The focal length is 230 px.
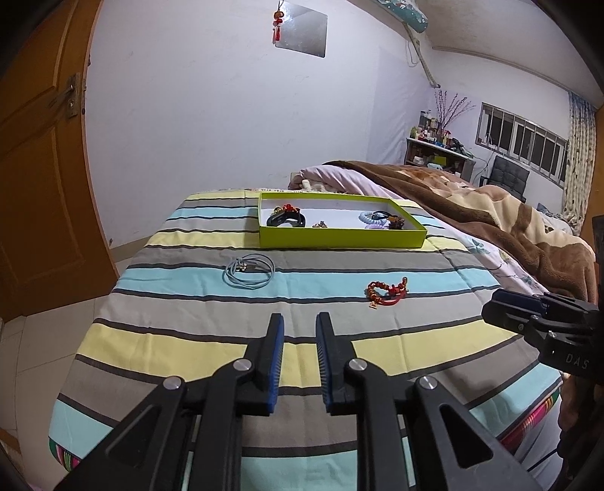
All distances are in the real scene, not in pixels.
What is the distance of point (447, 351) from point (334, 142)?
1.712 m

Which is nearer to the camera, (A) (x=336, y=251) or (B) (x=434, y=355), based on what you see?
(B) (x=434, y=355)

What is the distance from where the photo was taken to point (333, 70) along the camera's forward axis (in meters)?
1.227

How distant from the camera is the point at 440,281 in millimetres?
292

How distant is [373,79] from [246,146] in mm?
1271

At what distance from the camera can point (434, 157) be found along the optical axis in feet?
6.850

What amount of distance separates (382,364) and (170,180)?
1298 mm

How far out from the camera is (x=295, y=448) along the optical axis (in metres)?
0.119

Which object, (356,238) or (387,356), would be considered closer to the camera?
(387,356)

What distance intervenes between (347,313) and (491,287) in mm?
270

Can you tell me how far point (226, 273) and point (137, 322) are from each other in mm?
121

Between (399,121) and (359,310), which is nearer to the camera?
(359,310)

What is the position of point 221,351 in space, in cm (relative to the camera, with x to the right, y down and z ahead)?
(-6.7, 8.0, 18.3)

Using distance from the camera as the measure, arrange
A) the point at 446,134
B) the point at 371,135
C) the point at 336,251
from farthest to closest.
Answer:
the point at 446,134
the point at 371,135
the point at 336,251

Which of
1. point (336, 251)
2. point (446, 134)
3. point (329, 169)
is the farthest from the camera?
point (446, 134)

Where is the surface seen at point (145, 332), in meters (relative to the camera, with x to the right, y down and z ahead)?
(-0.148, 0.071, 0.182)

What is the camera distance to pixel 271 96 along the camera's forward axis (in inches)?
44.80

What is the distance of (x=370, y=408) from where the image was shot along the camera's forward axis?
5.5cm

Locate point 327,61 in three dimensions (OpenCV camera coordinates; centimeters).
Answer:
(19.9, -136.9, 116.3)

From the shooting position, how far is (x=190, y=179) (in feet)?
3.777

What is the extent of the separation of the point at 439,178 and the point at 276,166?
1039 mm

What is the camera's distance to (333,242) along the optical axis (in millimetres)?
333

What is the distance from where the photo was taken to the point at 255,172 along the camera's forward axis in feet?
4.490
